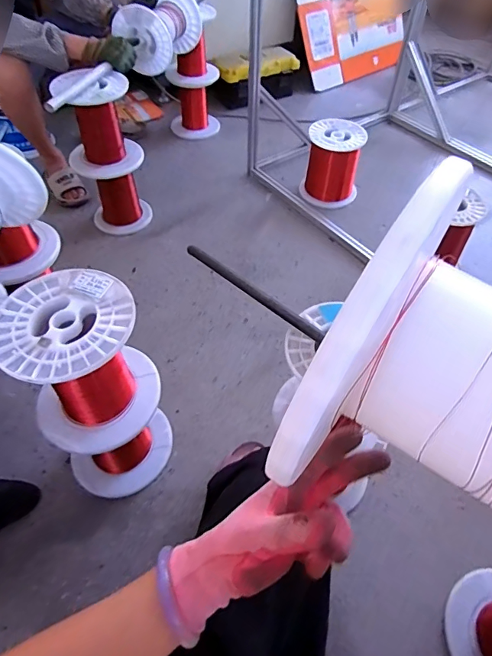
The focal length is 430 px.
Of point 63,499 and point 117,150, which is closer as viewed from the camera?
point 63,499

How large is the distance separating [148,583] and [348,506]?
25.39 inches

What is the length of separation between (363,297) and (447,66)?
2653mm

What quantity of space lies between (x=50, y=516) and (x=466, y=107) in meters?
2.197

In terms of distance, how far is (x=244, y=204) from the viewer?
1.623 meters

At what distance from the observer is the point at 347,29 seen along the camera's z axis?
6.565 feet

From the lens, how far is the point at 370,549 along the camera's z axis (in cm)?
88.7

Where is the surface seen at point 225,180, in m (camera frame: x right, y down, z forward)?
(-0.081, -0.599, 1.702)

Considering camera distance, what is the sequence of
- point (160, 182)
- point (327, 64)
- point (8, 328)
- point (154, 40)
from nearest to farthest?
point (8, 328), point (154, 40), point (160, 182), point (327, 64)

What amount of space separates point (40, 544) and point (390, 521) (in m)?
0.685

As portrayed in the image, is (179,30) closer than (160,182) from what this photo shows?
Yes

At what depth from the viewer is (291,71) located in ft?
6.271

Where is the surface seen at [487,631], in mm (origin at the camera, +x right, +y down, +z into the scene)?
(412, 512, 777)

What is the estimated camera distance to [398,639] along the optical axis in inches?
31.85

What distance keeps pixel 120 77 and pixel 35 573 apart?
3.793 feet

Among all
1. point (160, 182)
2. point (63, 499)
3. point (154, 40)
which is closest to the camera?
point (63, 499)

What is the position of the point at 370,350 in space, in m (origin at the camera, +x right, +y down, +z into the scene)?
(0.061, 0.011, 0.212)

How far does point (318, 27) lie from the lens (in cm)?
189.4

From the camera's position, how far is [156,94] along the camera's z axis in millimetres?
1882

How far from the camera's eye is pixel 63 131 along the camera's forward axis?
165.0 centimetres

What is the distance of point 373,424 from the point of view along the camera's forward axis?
0.248m

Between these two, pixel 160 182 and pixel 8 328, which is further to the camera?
pixel 160 182

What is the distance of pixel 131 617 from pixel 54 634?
55mm
